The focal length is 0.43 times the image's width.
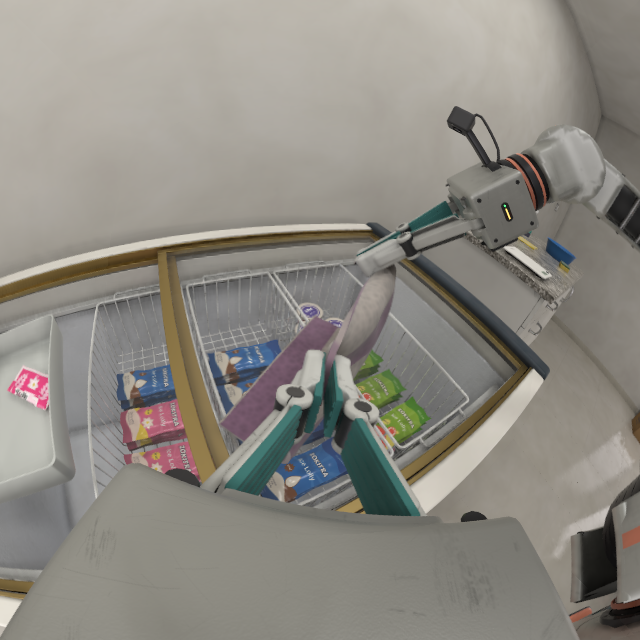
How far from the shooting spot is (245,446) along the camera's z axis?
8.8 centimetres

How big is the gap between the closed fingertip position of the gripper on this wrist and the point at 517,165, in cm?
26.2

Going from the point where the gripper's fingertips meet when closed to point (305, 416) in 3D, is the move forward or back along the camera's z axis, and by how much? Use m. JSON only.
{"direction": "back", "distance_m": 0.050}

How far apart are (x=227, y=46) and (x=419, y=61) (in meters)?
0.58

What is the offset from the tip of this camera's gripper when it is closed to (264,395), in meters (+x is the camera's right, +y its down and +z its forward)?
(-0.071, 0.055, 0.154)

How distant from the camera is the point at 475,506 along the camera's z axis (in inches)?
37.47

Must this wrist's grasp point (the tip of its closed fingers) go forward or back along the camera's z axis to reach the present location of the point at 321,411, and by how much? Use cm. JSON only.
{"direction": "forward", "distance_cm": 8.5}

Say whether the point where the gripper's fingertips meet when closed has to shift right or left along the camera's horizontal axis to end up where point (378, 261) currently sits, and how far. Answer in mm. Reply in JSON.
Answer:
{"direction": "right", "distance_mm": 60}

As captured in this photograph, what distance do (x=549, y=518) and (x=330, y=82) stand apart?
218.0 centimetres

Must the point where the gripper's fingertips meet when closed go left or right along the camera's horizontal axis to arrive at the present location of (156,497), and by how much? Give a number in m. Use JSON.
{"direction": "left", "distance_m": 0.033}

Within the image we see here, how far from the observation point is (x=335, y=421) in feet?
0.42

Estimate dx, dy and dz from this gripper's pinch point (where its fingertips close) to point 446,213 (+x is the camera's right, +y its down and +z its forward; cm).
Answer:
(14.1, -15.8, 10.3)

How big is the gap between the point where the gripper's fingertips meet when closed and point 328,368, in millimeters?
9

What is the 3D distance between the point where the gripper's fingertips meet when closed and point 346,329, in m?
0.04

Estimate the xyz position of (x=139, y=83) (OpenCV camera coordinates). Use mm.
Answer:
(-374, -491, 324)

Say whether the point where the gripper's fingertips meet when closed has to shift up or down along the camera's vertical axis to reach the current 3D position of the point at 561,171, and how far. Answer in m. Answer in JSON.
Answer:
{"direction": "up", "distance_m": 0.179}

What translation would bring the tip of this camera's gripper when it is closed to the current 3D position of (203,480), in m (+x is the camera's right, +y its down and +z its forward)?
(-0.121, 0.126, 0.060)

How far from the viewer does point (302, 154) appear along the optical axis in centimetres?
64.1

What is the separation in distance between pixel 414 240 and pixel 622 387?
4.06 metres

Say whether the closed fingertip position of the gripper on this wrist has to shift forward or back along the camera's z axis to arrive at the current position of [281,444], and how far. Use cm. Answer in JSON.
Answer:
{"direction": "back", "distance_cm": 7.2}
